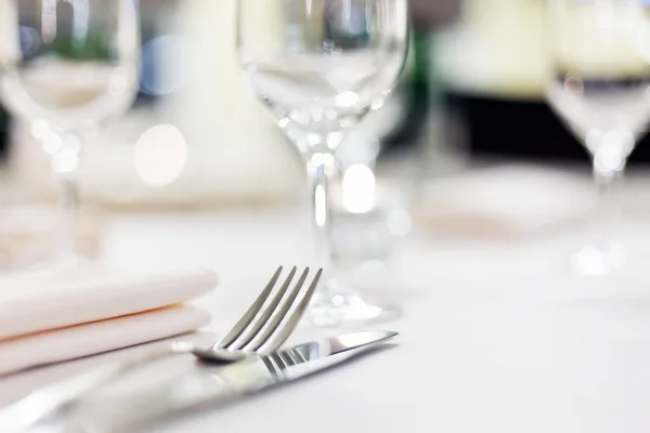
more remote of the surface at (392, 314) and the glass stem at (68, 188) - The glass stem at (68, 188)
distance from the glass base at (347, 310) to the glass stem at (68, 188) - 25 cm
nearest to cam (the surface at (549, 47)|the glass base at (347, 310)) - The glass base at (347, 310)
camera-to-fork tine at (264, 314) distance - 61 cm
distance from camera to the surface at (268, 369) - 57 cm
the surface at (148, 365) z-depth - 58 cm
